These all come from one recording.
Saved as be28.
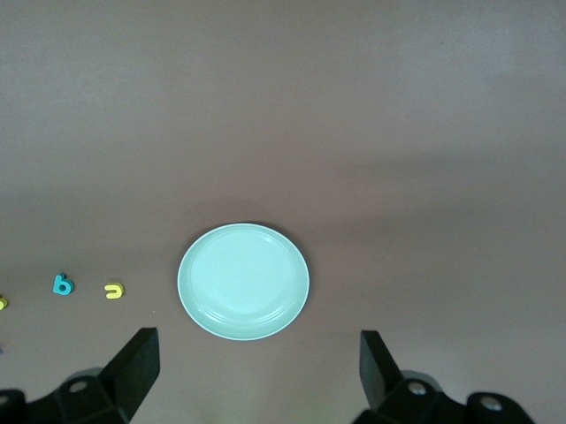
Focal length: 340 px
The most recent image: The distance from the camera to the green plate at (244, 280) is 54 centimeters.
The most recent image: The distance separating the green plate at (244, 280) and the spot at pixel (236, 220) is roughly 10 centimeters.
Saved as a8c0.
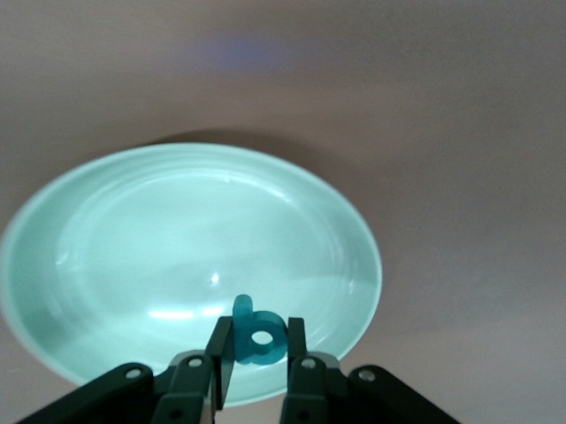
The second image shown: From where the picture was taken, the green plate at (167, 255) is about 19 centimeters away.
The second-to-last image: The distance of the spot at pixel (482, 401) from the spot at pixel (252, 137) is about 43 centimeters.
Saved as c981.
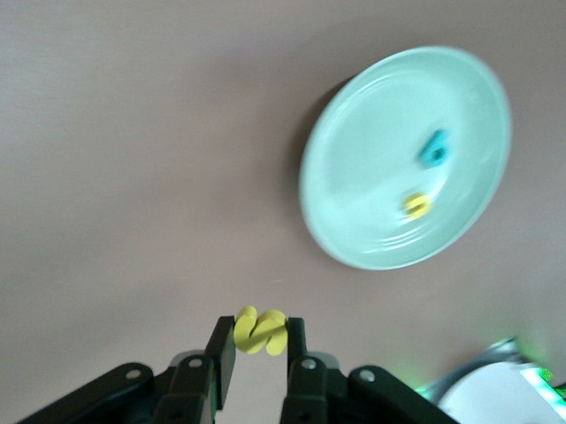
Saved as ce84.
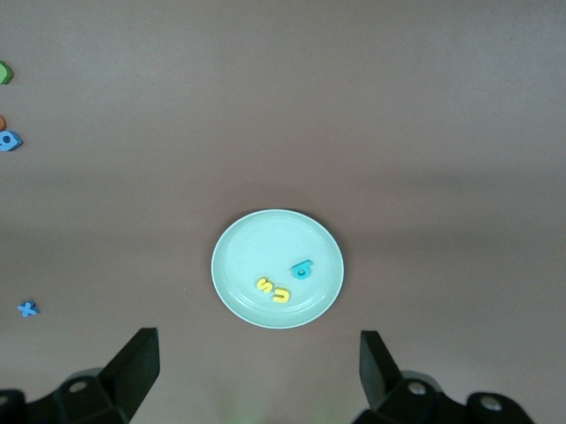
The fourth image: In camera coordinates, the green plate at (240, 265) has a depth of 53 centimeters.
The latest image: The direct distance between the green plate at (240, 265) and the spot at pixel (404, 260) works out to 25 centimeters.
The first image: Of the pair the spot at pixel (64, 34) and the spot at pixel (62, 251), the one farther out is the spot at pixel (62, 251).
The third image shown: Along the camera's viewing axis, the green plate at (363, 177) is 31 centimeters out.
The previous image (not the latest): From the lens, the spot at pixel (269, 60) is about 25 centimeters away.
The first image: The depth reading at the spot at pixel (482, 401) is 10 centimeters.
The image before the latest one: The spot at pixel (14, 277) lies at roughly 27 centimeters from the camera.
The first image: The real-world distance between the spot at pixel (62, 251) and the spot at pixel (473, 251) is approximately 64 centimeters.
